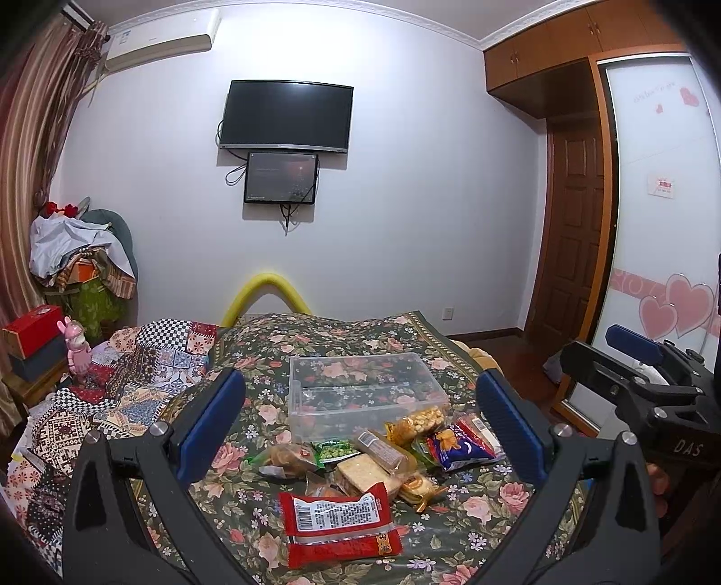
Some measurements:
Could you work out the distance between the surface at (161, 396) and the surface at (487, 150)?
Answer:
2.3 meters
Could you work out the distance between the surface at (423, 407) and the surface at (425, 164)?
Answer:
1.6 meters
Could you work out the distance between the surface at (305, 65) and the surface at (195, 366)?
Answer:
1.7 meters
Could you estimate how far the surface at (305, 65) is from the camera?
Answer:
1.2 meters
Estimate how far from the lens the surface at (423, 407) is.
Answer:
0.4 meters
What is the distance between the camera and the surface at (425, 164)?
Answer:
1.6 meters
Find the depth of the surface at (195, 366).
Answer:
0.8 meters
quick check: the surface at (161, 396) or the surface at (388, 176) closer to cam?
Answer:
the surface at (161, 396)
